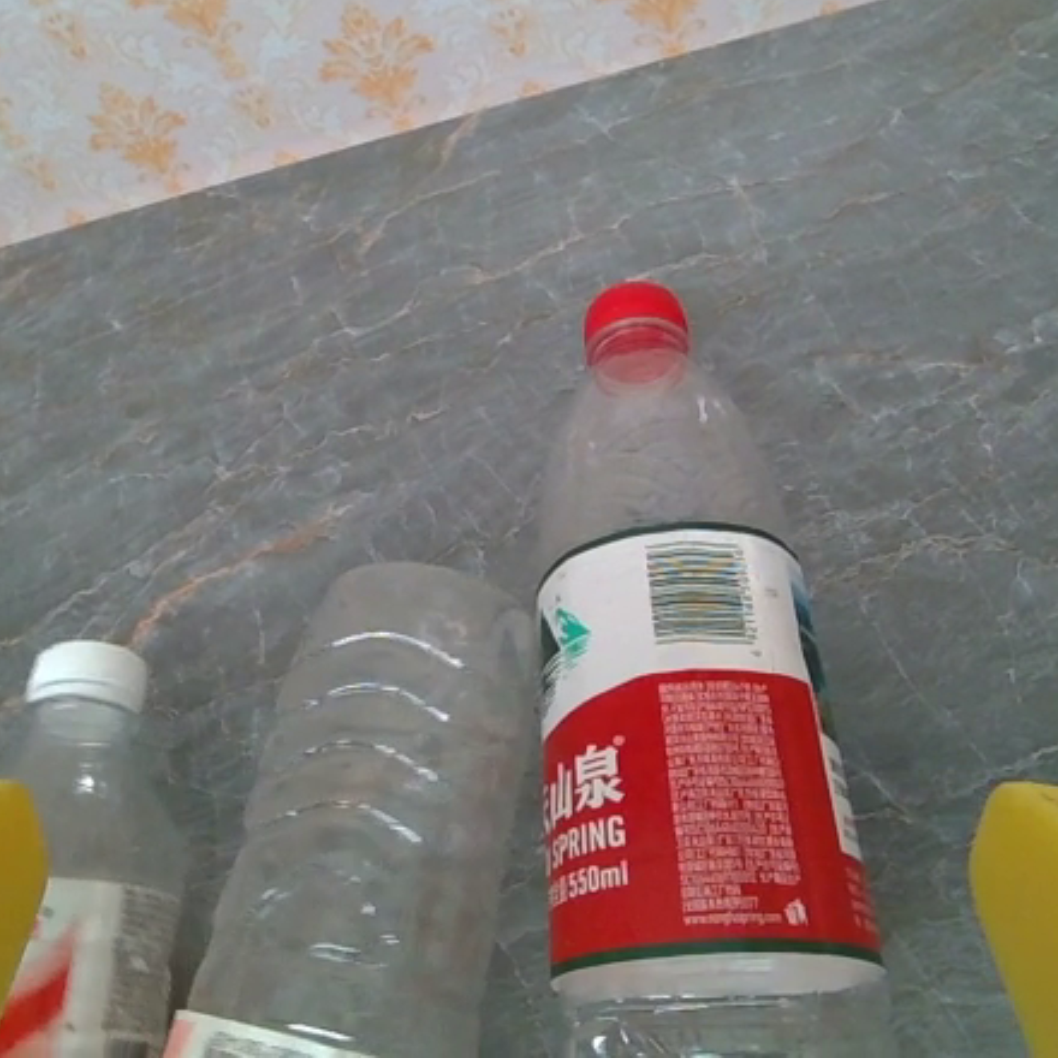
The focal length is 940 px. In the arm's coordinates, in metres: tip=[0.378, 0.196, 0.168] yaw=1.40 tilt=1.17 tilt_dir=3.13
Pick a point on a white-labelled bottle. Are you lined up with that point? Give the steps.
White-labelled bottle: pixel (712, 919)
Spot straight below the gripper: (697, 1001)
Offset right in the picture ≈ 0.005 m
Offset up in the picture ≈ 0.012 m
Picture right, in the arm's axes = (cos(yaw), sin(yaw)) = (cos(1.40), sin(1.40)) = (0.170, 0.985)
Picture up, in the arm's axes = (-sin(yaw), cos(yaw)) = (-0.985, 0.170)
Move = offset right × picture right + offset up × picture up = 0.005 × (0.170, 0.985) + 0.012 × (-0.985, 0.170) = (-0.011, 0.007) m
Target = tip + move = (0.378, 0.196) + (-0.011, 0.007) = (0.367, 0.203) m
Distance to move = √((-0.011)² + 0.007²) = 0.013 m
Lined up (within 0.02 m)? 0.013 < 0.02, so yes
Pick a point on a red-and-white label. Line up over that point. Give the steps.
Red-and-white label: pixel (696, 794)
Spot straight below the gripper: (697, 1001)
Offset right in the picture ≈ 0.004 m
Offset up in the picture ≈ 0.034 m
Picture right, in the arm's axes = (cos(yaw), sin(yaw)) = (cos(1.40), sin(1.40)) = (0.170, 0.985)
Picture up, in the arm's axes = (-sin(yaw), cos(yaw)) = (-0.985, 0.170)
Move = offset right × picture right + offset up × picture up = 0.004 × (0.170, 0.985) + 0.034 × (-0.985, 0.170) = (-0.033, 0.010) m
Target = tip + move = (0.378, 0.196) + (-0.033, 0.010) = (0.345, 0.206) m
Distance to move = √((-0.033)² + 0.010²) = 0.034 m
Lined up before moving (within 0.02 m)? 0.034 ≥ 0.02, so no
